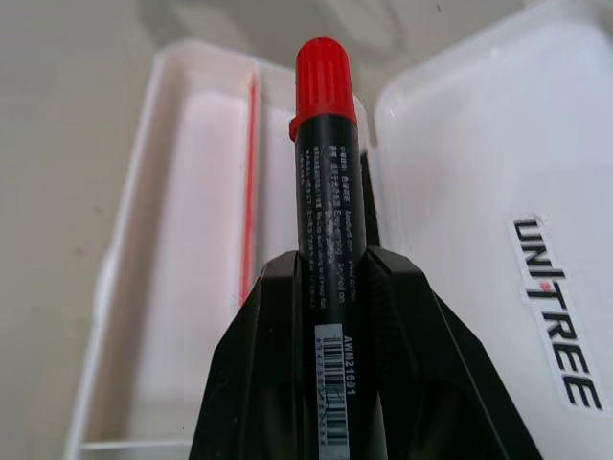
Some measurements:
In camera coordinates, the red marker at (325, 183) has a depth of 93 millimeters.
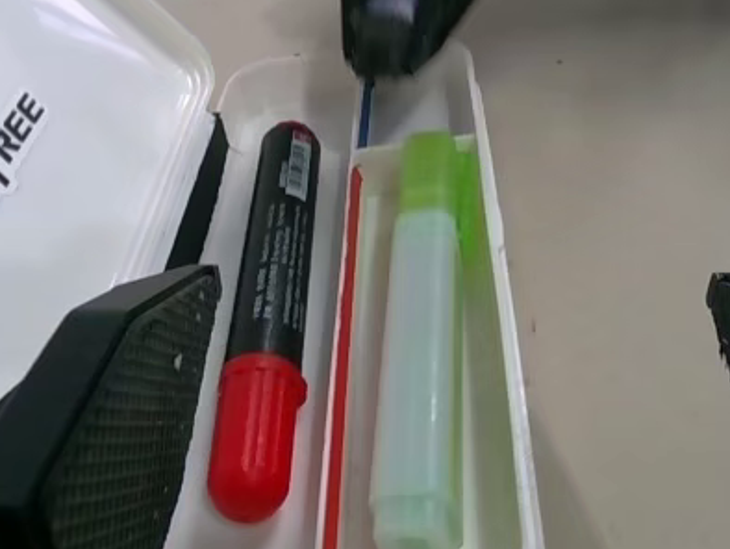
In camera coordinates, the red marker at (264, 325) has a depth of 186 millimeters.
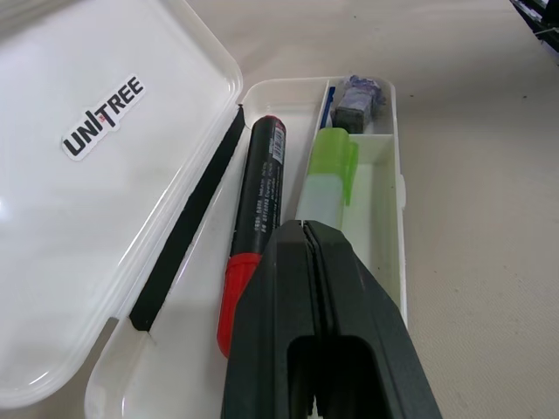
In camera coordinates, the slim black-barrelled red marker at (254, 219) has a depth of 146 millimeters.
